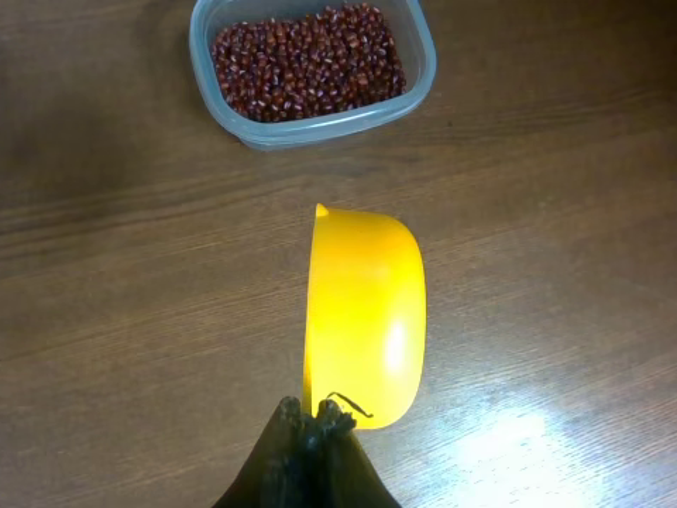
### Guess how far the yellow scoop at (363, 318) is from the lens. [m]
The depth is 0.094 m.

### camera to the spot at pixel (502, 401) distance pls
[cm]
The depth is 36.6 cm.

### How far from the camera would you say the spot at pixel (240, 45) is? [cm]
It's 32.1 cm away.

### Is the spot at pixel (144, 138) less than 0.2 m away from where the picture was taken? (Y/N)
N.

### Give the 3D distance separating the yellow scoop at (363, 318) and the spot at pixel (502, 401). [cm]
The distance is about 31.6 cm.

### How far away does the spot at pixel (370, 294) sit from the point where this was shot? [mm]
Maybe 94 mm.

